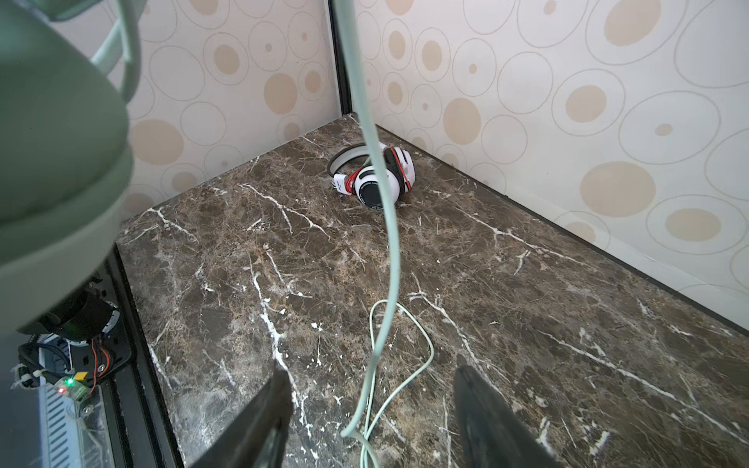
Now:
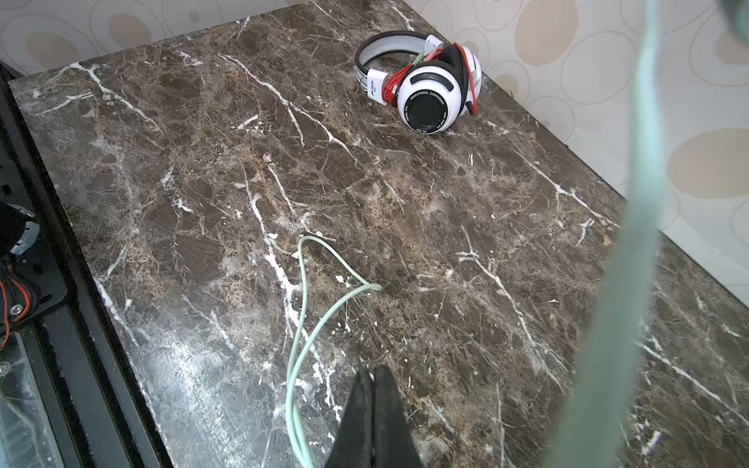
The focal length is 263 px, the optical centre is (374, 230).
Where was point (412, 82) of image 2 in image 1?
[360, 177]
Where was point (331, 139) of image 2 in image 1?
[312, 225]
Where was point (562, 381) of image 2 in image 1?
[504, 391]
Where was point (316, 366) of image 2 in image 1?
[294, 394]
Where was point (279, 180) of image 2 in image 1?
[273, 260]
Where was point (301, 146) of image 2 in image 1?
[290, 234]
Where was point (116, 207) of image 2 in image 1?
[165, 295]
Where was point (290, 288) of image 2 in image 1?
[277, 336]
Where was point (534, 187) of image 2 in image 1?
[474, 233]
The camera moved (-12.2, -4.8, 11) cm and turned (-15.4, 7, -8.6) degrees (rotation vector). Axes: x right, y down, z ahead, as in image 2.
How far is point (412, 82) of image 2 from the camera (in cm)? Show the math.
Same point in image 1: (360, 177)
Lens distortion: small, but non-square pixels can throw off triangulation
Depth: about 38.3 cm
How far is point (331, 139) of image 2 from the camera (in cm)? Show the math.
Same point in image 1: (312, 225)
Lens distortion: small
With the camera's turn undone = (312, 225) rotated by (15.4, -7, 8.6) degrees = (280, 138)
Parallax in x = 280 - 331 = -51 px
Pixels from centre = 280 - 374 = -94 px
Depth = (focal length * move right - pixels from centre * move ahead) / parallax = (263 * (-12.2) - (-94) * 11) / (-51) = (-3208.6 - (-1034)) / (-51) = -2174.6 / (-51) = 42.6 cm
